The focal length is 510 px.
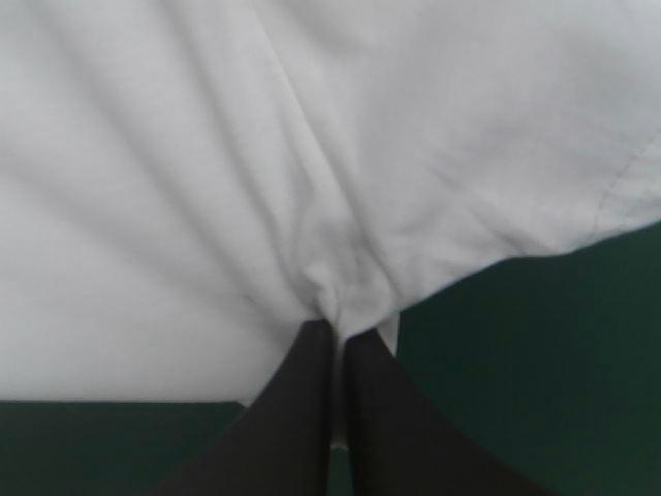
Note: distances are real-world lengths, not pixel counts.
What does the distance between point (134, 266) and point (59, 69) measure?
0.048m

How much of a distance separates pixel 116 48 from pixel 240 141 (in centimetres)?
3.3

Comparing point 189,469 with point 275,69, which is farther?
point 275,69

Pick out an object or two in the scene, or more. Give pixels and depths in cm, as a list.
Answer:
- T-shirt (309, 155): 12.0 cm

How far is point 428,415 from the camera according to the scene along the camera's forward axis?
7.9cm

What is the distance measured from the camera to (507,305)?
139 millimetres

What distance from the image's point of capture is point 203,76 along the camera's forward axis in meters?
0.115

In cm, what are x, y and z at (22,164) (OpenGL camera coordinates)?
(-7.2, 1.4, -12.0)

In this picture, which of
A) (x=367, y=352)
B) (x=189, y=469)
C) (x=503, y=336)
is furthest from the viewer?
(x=503, y=336)

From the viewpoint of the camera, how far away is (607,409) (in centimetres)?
14.9

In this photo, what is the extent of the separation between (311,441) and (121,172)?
8.0 centimetres

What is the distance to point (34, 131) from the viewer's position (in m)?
0.118

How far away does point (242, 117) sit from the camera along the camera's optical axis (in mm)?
117

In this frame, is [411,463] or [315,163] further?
[315,163]

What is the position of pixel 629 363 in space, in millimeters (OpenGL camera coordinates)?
(82, -38, -142)

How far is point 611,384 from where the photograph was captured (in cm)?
14.5

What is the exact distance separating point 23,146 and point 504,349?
134mm

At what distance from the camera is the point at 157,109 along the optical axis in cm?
11.6
